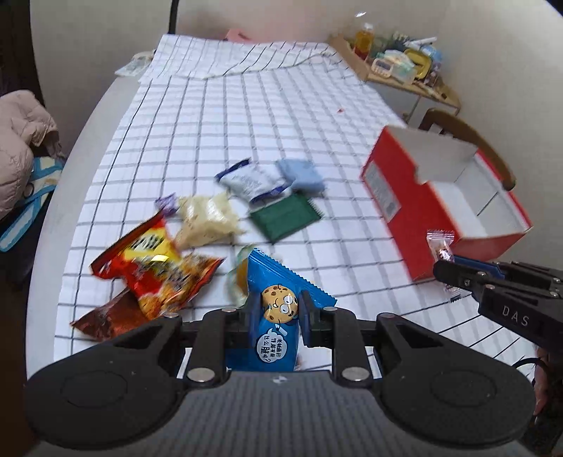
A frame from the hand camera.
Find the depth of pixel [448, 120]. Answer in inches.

31.1 in.

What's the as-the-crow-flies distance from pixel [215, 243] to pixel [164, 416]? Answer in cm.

27.6 cm.

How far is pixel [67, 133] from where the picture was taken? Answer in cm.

87.1 cm.

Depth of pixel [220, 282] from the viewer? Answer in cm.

28.3 cm.

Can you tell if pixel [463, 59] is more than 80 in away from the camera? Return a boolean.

False

